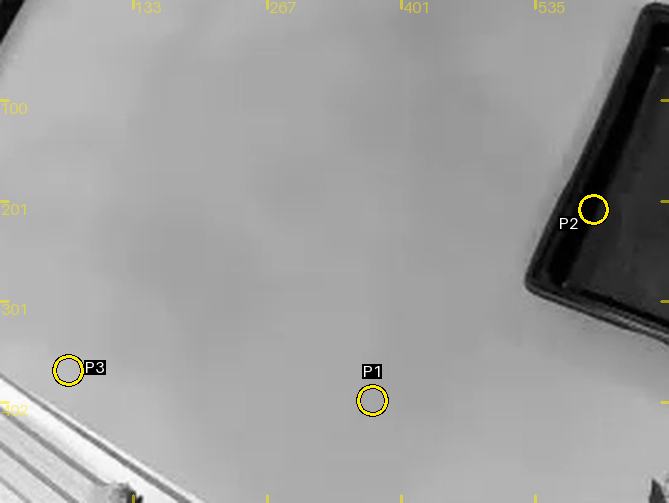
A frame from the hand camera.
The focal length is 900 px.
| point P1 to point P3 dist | 0.25 m |
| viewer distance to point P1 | 0.53 m |
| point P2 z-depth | 0.49 m |
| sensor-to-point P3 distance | 0.65 m |
